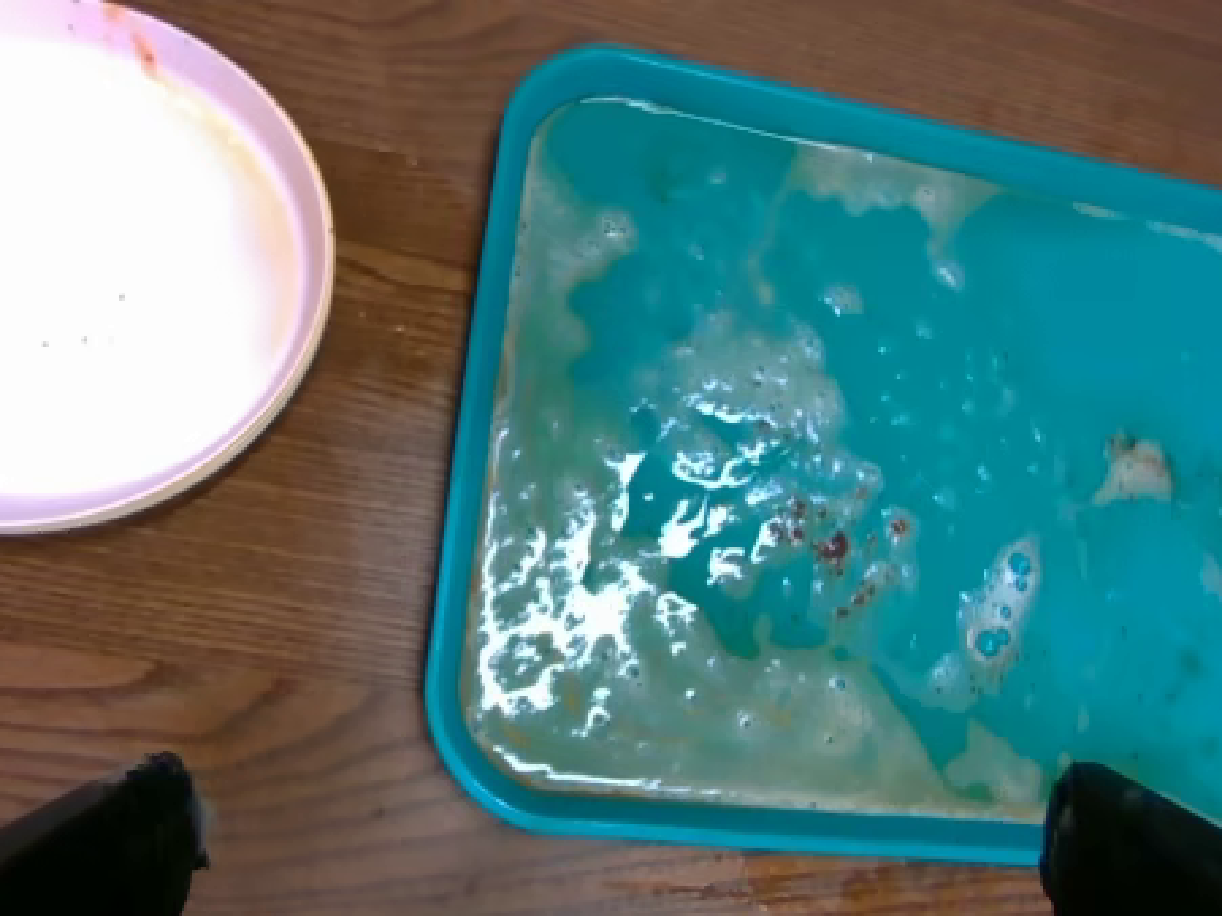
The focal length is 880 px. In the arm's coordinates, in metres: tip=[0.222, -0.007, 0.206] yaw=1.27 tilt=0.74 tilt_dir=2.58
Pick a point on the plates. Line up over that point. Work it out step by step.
Plates: pixel (23, 258)
Where the gripper would land: (472, 743)
Gap right in the image ≈ -0.161 m
Gap up in the image ≈ 0.157 m
Image right, in the arm's axes = (cos(yaw), sin(yaw)) = (cos(1.27), sin(1.27)) = (0.296, 0.955)
Image up, in the arm's axes = (-sin(yaw), cos(yaw)) = (-0.955, 0.296)
Move = gap right × image right + gap up × image up = -0.161 × (0.296, 0.955) + 0.157 × (-0.955, 0.296) = (-0.198, -0.107) m
Goal = tip + move = (0.222, -0.007) + (-0.198, -0.107) = (0.024, -0.114) m
Distance to move = √((-0.198)² + (-0.107)²) = 0.225 m
Already lined up (within 0.02 m)? 0.225 ≥ 0.02, so no
